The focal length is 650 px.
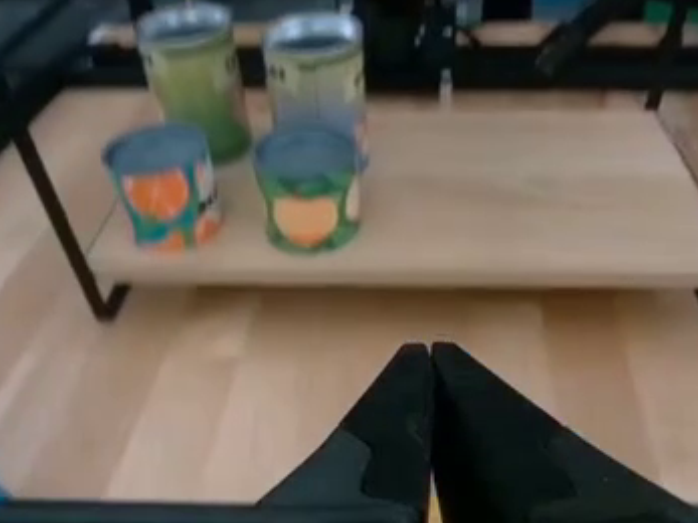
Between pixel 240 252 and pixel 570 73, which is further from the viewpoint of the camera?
pixel 570 73

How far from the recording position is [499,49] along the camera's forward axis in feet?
2.228

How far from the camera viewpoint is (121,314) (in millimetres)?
449

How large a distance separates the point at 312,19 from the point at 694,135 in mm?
375

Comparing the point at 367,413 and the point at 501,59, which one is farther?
the point at 501,59

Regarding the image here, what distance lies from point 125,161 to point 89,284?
0.084 meters

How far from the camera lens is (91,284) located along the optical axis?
42.1 centimetres

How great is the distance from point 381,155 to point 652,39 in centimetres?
41.7

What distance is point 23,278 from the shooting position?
1.585ft

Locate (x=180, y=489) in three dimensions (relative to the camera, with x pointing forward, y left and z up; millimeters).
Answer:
(344, 89, -120)

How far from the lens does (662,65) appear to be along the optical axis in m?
0.573

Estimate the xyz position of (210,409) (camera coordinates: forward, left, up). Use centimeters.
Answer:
(38.3, 8.1, -8.6)

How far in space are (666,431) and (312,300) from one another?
0.758 feet

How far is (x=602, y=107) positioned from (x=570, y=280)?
0.308 meters

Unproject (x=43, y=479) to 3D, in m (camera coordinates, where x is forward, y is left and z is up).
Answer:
(0.353, 0.164, -0.117)

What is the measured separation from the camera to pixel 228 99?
467 mm

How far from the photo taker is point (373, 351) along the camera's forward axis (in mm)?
410

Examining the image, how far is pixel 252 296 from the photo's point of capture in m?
0.454

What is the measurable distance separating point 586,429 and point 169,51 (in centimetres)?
35.0

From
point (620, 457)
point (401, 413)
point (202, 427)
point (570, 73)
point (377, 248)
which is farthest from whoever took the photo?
point (570, 73)

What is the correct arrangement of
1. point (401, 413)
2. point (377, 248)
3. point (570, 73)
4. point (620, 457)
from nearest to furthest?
point (401, 413)
point (620, 457)
point (377, 248)
point (570, 73)

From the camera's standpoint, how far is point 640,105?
627 mm

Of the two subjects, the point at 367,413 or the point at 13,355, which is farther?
the point at 13,355
